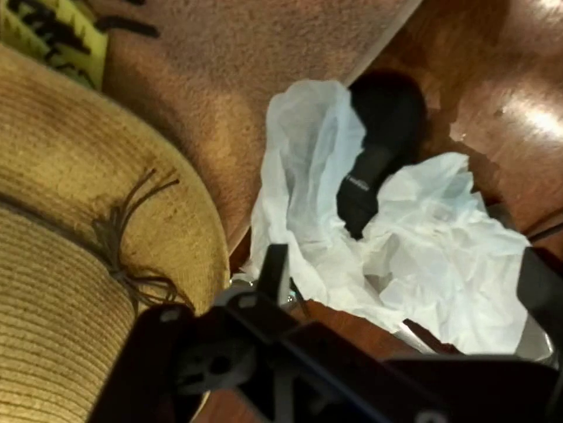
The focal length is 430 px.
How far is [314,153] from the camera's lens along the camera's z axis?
17.7 cm

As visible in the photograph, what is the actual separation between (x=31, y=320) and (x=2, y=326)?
0.040 feet

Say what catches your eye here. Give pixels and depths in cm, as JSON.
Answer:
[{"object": "straw hat", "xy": [61, 259], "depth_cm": 22.7}, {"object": "black mouse", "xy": [392, 118], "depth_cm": 21.2}]

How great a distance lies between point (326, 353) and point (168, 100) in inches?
7.37

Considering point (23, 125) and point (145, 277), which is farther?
point (145, 277)

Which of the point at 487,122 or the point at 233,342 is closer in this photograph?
the point at 233,342

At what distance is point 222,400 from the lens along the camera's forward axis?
35.8cm

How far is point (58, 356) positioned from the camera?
0.213 m

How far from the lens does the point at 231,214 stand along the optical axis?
0.868 feet

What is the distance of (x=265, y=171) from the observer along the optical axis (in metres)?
0.188

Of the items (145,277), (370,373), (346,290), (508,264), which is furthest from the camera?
(145,277)

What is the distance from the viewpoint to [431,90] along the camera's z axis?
21.7 cm

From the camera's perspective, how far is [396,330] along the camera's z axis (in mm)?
257

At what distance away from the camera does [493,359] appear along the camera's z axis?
0.303ft

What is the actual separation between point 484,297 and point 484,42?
12.5cm

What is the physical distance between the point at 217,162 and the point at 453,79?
0.443ft

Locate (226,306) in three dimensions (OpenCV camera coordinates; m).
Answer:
(-0.014, 0.025, 0.115)

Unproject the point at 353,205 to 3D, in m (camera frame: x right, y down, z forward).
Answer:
(0.038, -0.003, 0.224)
